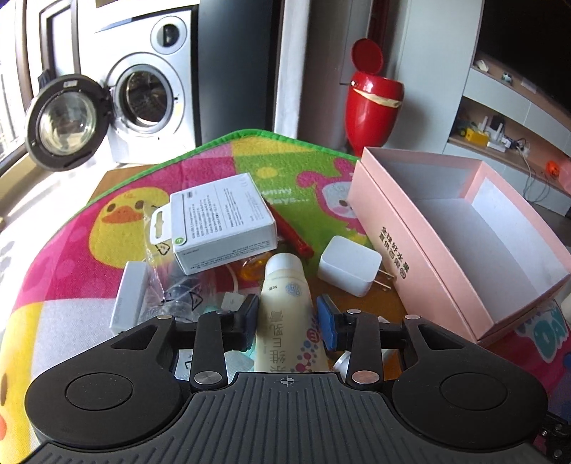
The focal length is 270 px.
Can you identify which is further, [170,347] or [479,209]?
[479,209]

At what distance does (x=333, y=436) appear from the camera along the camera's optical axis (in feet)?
0.14

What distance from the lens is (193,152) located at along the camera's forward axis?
325 mm

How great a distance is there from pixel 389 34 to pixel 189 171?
1.58m

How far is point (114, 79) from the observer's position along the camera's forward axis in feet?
3.14

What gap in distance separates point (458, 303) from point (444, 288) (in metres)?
0.01

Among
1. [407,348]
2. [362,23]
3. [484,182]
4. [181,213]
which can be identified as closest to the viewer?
[407,348]

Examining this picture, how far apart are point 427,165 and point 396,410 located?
285 millimetres

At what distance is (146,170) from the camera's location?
0.29 m

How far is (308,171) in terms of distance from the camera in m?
0.32

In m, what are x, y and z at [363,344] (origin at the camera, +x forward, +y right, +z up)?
(0.077, 0.024, -0.034)

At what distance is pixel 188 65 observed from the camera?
36.21 inches

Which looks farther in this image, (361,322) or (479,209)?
(479,209)

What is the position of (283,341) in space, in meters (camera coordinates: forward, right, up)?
(0.117, -0.002, -0.049)

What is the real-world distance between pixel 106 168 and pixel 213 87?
0.86 m

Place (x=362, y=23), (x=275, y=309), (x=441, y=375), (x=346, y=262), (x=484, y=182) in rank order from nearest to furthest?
(x=441, y=375) < (x=275, y=309) < (x=346, y=262) < (x=484, y=182) < (x=362, y=23)

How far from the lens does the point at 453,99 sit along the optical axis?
122.3cm

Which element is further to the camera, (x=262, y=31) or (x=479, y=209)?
(x=262, y=31)

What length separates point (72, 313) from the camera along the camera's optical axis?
0.15m

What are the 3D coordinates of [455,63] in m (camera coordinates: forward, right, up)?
(1.066, 0.969, 0.993)

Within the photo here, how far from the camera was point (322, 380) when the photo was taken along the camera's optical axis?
60 millimetres

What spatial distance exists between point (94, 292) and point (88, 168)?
165.2 centimetres

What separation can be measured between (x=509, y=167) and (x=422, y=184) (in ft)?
6.25
